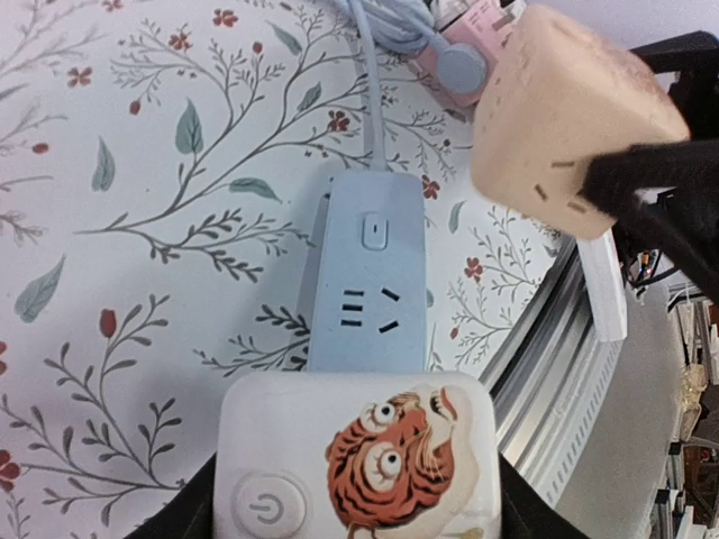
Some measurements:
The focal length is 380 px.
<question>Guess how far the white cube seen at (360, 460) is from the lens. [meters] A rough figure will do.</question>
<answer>0.06 m</answer>
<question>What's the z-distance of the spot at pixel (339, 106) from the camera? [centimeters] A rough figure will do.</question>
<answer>23 cm</answer>
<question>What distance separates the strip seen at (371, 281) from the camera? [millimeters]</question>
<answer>153 mm</answer>
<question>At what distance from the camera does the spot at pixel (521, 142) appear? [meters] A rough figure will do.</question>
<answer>0.09 m</answer>
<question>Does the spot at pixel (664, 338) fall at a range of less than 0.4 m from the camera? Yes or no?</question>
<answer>No</answer>
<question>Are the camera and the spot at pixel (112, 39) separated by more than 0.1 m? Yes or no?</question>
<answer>Yes</answer>
